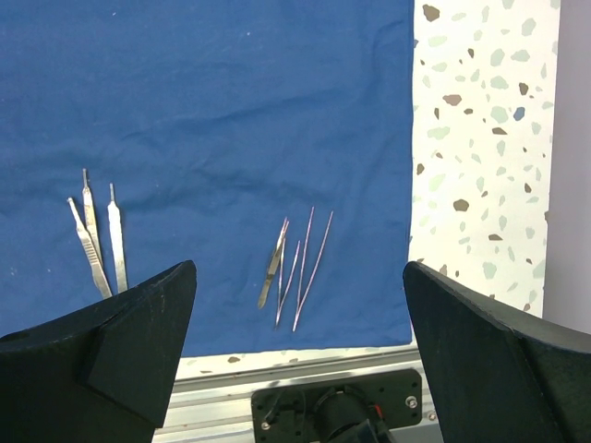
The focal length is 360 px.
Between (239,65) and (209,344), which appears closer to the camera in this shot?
(239,65)

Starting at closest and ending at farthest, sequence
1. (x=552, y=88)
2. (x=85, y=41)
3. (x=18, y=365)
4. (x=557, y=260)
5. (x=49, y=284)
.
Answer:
1. (x=18, y=365)
2. (x=85, y=41)
3. (x=49, y=284)
4. (x=552, y=88)
5. (x=557, y=260)

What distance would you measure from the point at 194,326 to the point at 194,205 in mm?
129

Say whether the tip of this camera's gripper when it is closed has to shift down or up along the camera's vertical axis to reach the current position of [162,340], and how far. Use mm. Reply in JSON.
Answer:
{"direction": "down", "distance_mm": 18}

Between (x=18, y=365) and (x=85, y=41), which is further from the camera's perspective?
(x=85, y=41)

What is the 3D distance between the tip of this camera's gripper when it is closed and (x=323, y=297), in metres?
0.250

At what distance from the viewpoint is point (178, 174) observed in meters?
0.349

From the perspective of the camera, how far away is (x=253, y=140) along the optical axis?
0.353m

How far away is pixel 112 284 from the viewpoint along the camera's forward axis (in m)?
0.363

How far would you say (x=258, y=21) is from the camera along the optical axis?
337 millimetres

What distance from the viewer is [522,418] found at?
0.233ft

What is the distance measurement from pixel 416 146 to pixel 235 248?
220 millimetres

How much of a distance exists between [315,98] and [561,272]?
36.2 centimetres

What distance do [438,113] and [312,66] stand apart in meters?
0.142

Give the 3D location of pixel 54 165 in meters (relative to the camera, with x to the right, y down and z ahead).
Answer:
(-0.229, -0.057, 0.332)

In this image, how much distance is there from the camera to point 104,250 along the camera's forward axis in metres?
0.355

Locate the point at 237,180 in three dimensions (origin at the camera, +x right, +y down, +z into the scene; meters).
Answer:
(-0.064, -0.046, 0.357)

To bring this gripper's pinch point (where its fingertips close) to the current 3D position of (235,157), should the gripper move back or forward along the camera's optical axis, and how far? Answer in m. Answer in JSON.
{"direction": "forward", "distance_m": 0.203}

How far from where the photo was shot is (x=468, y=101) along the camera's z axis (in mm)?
385

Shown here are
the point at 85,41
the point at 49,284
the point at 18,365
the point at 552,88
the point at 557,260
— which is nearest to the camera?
the point at 18,365

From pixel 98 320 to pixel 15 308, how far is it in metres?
0.361

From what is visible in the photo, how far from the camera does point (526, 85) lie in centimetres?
39.0

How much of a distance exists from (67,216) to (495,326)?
37.6cm

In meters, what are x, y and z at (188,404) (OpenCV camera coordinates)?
(-0.127, 0.198, 0.402)

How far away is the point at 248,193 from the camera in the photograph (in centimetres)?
36.2

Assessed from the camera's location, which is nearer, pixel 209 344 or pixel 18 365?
pixel 18 365

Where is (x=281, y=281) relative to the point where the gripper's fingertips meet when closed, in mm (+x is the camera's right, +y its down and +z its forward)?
(-21, 40, 234)
